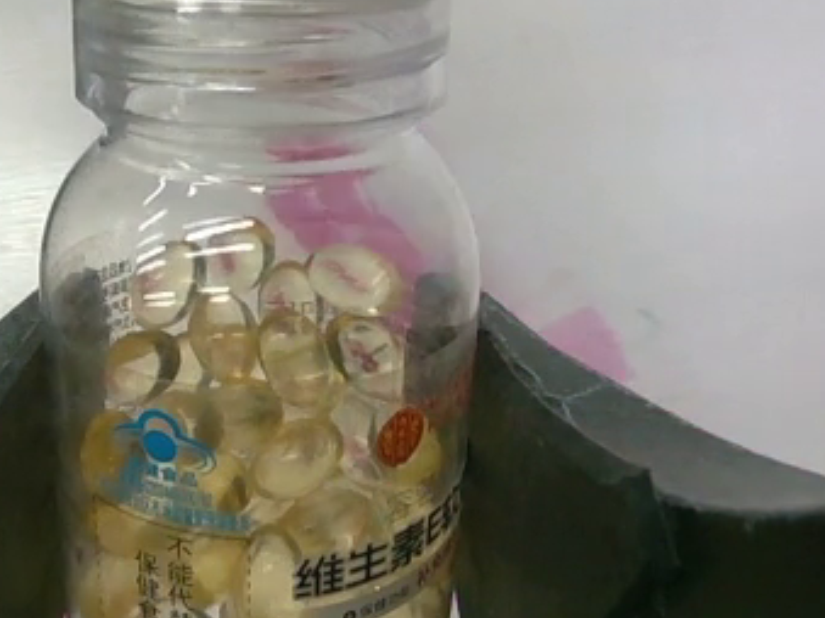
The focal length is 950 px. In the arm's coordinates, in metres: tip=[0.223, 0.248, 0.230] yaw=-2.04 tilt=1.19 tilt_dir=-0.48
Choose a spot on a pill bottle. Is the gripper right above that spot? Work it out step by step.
Pill bottle: at (261, 273)
Spot straight below the gripper: (263, 285)
Offset right in the picture ≈ -0.001 m
Offset up in the picture ≈ -0.012 m
Picture right, in the arm's axes = (cos(yaw), sin(yaw)) = (cos(-2.04), sin(-2.04)) = (-0.452, -0.892)
Picture up, in the arm's axes = (-sin(yaw), cos(yaw)) = (0.892, -0.452)
Move = offset right × picture right + offset up × picture up = -0.001 × (-0.452, -0.892) + (-0.012) × (0.892, -0.452) = (-0.010, 0.006) m
Goal = tip + move = (0.223, 0.248) + (-0.010, 0.006) = (0.213, 0.254) m
Distance to move = √((-0.010)² + 0.006²) = 0.012 m
Lined up (within 0.02 m)? 0.012 < 0.02, so yes
